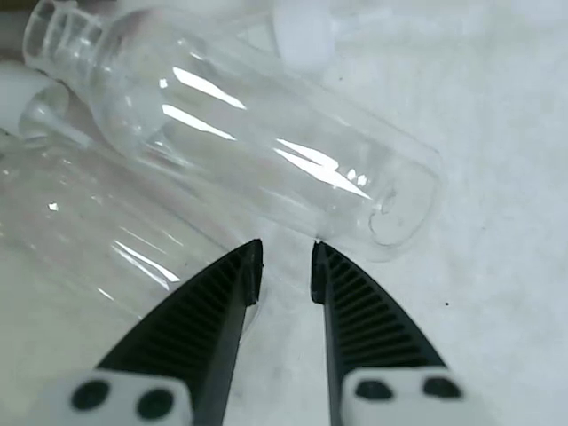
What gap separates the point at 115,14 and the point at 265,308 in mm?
125

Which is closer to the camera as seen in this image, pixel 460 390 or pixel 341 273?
pixel 460 390

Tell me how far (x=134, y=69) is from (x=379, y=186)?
0.100 metres

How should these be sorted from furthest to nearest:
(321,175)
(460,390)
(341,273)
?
(321,175) > (341,273) > (460,390)

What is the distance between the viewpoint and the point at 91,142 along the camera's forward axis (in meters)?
0.152

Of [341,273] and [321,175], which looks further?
[321,175]

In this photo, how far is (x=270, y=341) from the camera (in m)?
0.175

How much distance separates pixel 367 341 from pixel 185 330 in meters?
0.043

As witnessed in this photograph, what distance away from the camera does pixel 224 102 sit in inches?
5.77

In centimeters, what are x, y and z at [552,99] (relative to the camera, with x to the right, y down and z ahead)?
(9.6, -4.2, 14.8)

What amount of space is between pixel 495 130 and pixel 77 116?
0.514ft

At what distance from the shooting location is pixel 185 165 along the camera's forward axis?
6.11 inches

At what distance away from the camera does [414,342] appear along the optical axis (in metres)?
0.092

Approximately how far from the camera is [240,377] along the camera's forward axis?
0.588ft

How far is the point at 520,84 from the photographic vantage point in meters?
0.147

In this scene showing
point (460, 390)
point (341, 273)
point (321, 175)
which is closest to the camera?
point (460, 390)

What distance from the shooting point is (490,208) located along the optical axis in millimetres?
158

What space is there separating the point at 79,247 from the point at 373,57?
0.466 ft

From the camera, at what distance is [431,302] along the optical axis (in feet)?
0.552

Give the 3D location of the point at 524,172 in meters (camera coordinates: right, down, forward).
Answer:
(0.089, -0.016, 0.155)

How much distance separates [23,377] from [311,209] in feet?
0.496

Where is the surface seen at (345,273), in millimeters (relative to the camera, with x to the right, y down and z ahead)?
(17, 19, 124)

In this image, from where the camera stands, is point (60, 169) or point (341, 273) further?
point (60, 169)
